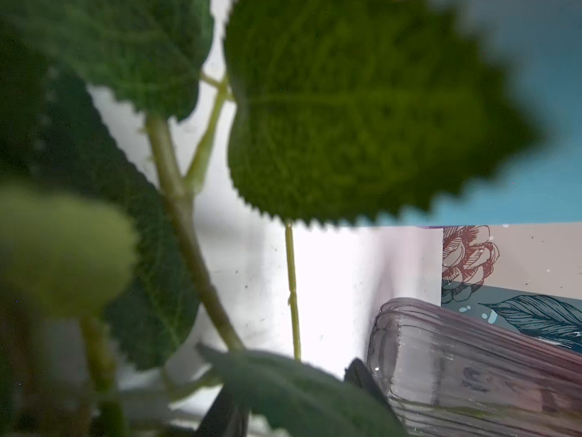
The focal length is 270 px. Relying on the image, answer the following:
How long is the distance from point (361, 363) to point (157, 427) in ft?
0.217

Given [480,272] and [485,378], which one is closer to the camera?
[485,378]

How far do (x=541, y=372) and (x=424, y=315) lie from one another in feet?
0.253

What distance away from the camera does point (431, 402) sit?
203 mm

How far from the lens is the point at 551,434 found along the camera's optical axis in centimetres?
17.4

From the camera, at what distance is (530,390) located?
181mm

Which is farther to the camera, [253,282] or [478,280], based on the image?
[478,280]

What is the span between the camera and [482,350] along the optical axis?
20.0 centimetres

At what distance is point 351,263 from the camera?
0.204 m

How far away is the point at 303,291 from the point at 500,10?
132mm

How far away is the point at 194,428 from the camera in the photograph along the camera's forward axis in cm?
9.7

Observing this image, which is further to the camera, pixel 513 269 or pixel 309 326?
pixel 513 269

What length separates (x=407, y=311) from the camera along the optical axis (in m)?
0.234

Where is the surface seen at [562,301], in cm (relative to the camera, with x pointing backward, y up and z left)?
(-51.8, -15.0, -52.7)

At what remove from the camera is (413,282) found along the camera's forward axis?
1.208 feet

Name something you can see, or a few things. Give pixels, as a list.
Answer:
- pinkish clear glass vase (500, 383)
- leaf (302, 399)

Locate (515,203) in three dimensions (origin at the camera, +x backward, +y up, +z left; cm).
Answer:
(-9.5, 0.5, -8.0)
